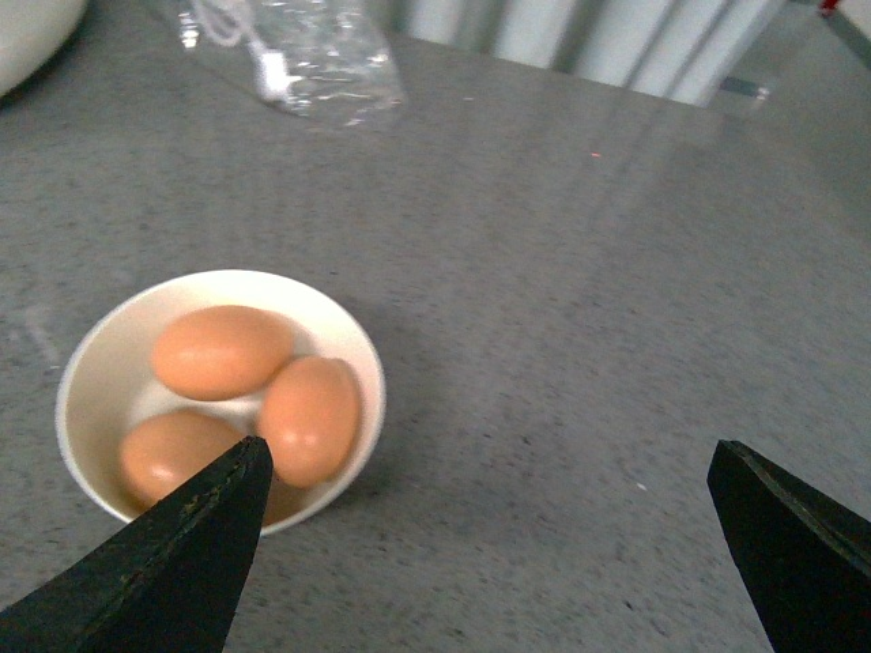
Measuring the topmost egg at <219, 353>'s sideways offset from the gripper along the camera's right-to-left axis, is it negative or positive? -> Positive
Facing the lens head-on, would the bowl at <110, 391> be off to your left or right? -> Right
